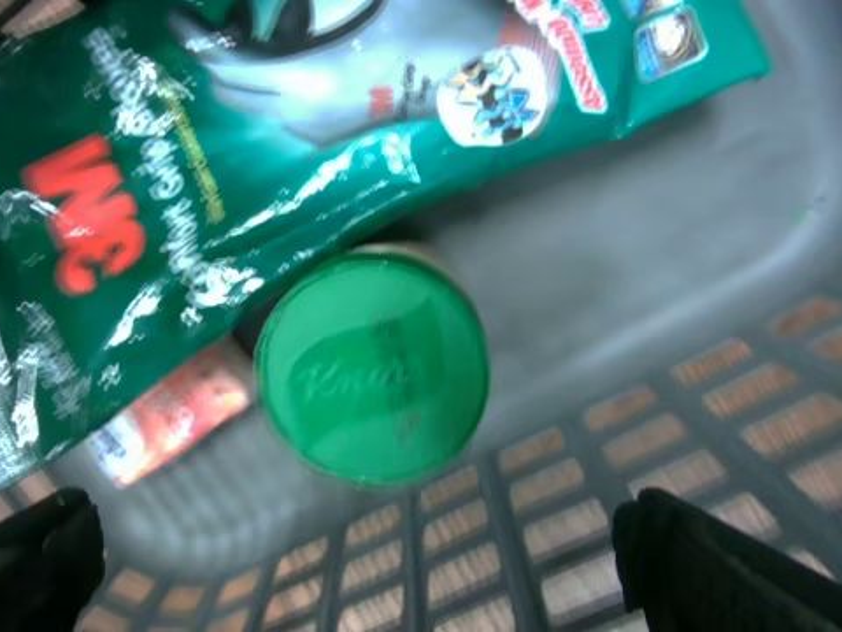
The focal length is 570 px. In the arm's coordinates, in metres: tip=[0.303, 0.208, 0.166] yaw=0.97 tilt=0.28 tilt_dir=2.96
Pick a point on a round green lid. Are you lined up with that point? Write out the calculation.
Round green lid: at (371, 350)
Spot straight below the gripper: (389, 391)
Gap right in the image ≈ -0.005 m
Gap up in the image ≈ 0.011 m
Image right, in the arm's axes = (cos(yaw), sin(yaw)) = (cos(0.97), sin(0.97)) = (0.565, 0.825)
Image up, in the arm's axes = (-sin(yaw), cos(yaw)) = (-0.825, 0.565)
Move = gap right × image right + gap up × image up = -0.005 × (0.565, 0.825) + 0.011 × (-0.825, 0.565) = (-0.012, 0.002) m
Target = tip + move = (0.303, 0.208) + (-0.012, 0.002) = (0.291, 0.210) m
Length of the move = √((-0.012)² + 0.002²) = 0.012 m
Lined up (within 0.02 m)? 0.012 < 0.02, so yes
